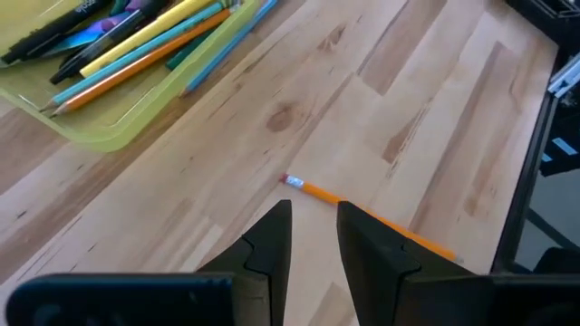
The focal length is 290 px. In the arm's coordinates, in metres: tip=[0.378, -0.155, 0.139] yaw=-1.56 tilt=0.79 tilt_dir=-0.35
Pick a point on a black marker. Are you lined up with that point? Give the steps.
Black marker: at (37, 43)
Going straight down, the gripper lands at: (248, 250)
Offset right in the picture ≈ -0.170 m
Offset up in the picture ≈ 0.144 m
Picture right, in the arm's axes = (cos(yaw), sin(yaw)) = (cos(-1.56), sin(-1.56)) = (0.011, -1.000)
Picture up, in the arm's axes = (-sin(yaw), cos(yaw)) = (1.000, 0.011)
Move = offset right · picture right + offset up · picture up = -0.170 · (0.011, -1.000) + 0.144 · (1.000, 0.011) = (0.142, 0.172) m
Target = tip + move = (0.378, -0.155) + (0.142, 0.172) = (0.520, 0.017) m
Length of the move = √(0.142² + 0.172²) = 0.223 m
Lined up (within 0.02 m)? 0.223 ≥ 0.02, so no
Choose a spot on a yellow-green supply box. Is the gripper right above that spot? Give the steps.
Yellow-green supply box: at (103, 126)
Going straight down, the gripper lands at: (248, 250)
Offset right in the picture ≈ -0.118 m
Offset up in the picture ≈ 0.088 m
Picture right, in the arm's axes = (cos(yaw), sin(yaw)) = (cos(-1.56), sin(-1.56)) = (0.011, -1.000)
Picture up, in the arm's axes = (-sin(yaw), cos(yaw)) = (1.000, 0.011)
Move = offset right · picture right + offset up · picture up = -0.118 · (0.011, -1.000) + 0.088 · (1.000, 0.011) = (0.087, 0.119) m
Target = tip + move = (0.378, -0.155) + (0.087, 0.119) = (0.465, -0.036) m
Length of the move = √(0.087² + 0.119²) = 0.147 m
Lined up (within 0.02 m)? 0.147 ≥ 0.02, so no
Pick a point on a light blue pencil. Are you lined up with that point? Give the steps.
Light blue pencil: at (186, 25)
Going straight down, the gripper lands at: (248, 250)
Offset right in the picture ≈ -0.070 m
Offset up in the picture ≈ 0.184 m
Picture right, in the arm's axes = (cos(yaw), sin(yaw)) = (cos(-1.56), sin(-1.56)) = (0.011, -1.000)
Picture up, in the arm's axes = (-sin(yaw), cos(yaw)) = (1.000, 0.011)
Move = offset right · picture right + offset up · picture up = -0.070 · (0.011, -1.000) + 0.184 · (1.000, 0.011) = (0.183, 0.072) m
Target = tip + move = (0.378, -0.155) + (0.183, 0.072) = (0.561, -0.083) m
Length of the move = √(0.183² + 0.072²) = 0.197 m
Lined up (within 0.02 m)? 0.197 ≥ 0.02, so no
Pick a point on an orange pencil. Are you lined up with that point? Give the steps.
Orange pencil: at (291, 180)
Going straight down, the gripper lands at: (248, 250)
Offset right in the picture ≈ 0.032 m
Offset up in the picture ≈ 0.058 m
Picture right, in the arm's axes = (cos(yaw), sin(yaw)) = (cos(-1.56), sin(-1.56)) = (0.011, -1.000)
Picture up, in the arm's axes = (-sin(yaw), cos(yaw)) = (1.000, 0.011)
Move = offset right · picture right + offset up · picture up = 0.032 · (0.011, -1.000) + 0.058 · (1.000, 0.011) = (0.058, -0.031) m
Target = tip + move = (0.378, -0.155) + (0.058, -0.031) = (0.436, -0.186) m
Length of the move = √(0.058² + (-0.031)²) = 0.066 m
Lined up (within 0.02 m)? 0.066 ≥ 0.02, so no
